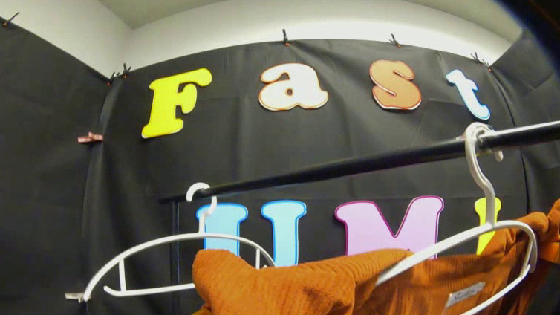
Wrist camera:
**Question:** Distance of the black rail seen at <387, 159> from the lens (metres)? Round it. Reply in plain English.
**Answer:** From the viewpoint of this photo, the black rail seen at <387, 159> is 0.20 m away.

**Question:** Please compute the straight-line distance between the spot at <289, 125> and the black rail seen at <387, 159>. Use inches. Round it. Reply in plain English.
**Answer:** The distance from the spot at <289, 125> to the black rail seen at <387, 159> is 22 in.

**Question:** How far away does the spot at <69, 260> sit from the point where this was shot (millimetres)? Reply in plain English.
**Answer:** The spot at <69, 260> appears at a camera distance of 539 mm.

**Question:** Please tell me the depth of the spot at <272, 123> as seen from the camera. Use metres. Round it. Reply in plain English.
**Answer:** From where the picture was taken, the spot at <272, 123> is about 0.74 m away.

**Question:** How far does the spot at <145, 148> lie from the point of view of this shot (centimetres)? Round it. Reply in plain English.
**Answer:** The spot at <145, 148> is at a depth of 77 cm.

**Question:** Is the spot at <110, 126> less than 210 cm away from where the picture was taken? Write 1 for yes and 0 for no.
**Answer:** 1

